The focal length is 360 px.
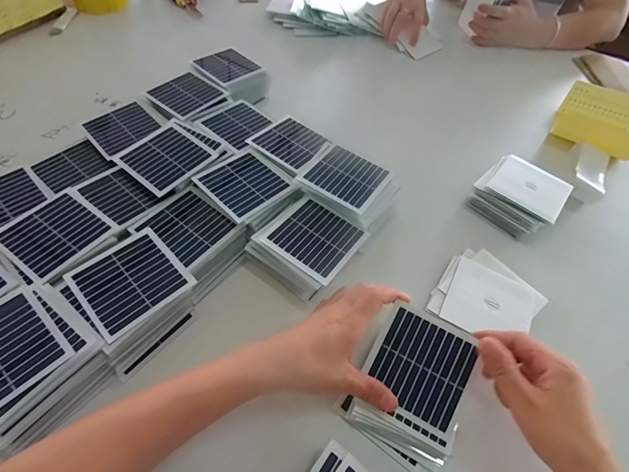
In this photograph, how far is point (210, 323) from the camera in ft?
1.237

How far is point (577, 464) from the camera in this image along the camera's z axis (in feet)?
0.792

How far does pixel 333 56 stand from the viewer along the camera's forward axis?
29.37 inches

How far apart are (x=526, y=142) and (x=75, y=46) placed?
33.32 inches

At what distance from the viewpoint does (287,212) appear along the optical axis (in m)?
0.413

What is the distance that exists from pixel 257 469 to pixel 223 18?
83.8 centimetres

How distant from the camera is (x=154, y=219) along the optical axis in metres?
0.403

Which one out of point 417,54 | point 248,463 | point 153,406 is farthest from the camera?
point 417,54

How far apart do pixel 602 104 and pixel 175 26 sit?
33.54 inches

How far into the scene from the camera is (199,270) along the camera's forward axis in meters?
0.374

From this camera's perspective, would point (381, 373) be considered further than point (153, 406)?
Yes

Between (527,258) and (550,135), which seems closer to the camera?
(527,258)

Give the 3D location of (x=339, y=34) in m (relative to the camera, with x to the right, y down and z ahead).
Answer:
(0.054, -0.433, 0.765)

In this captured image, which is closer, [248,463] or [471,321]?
[248,463]

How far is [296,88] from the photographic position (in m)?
0.696

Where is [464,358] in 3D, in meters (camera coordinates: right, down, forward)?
(0.134, 0.109, 0.318)

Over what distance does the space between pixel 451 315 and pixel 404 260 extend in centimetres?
8.7

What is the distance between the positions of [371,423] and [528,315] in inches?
8.36

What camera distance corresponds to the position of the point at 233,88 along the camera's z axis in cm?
54.6

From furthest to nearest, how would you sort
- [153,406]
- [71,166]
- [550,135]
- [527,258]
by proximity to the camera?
[550,135]
[527,258]
[71,166]
[153,406]

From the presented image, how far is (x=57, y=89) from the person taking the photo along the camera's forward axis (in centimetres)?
58.3

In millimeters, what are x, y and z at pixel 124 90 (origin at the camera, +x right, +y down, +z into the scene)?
(-376, -288, 705)
